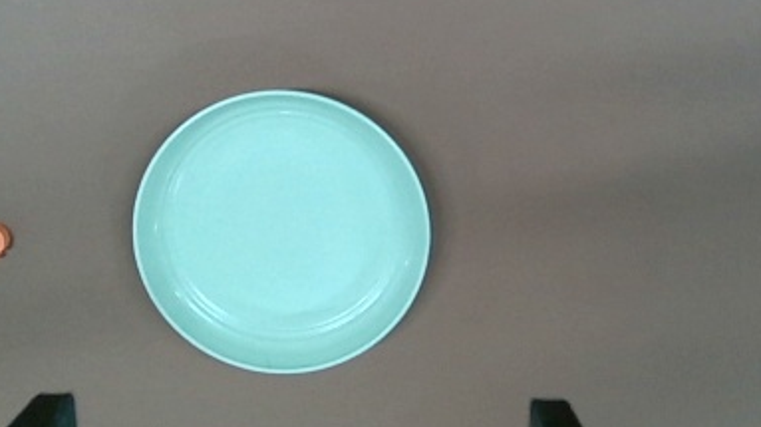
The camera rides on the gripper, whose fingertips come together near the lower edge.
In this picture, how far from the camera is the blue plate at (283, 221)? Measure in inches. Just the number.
21.0
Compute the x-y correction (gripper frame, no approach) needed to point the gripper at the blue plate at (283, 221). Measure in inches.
1.5 to the left / 1.6 down
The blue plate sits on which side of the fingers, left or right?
left
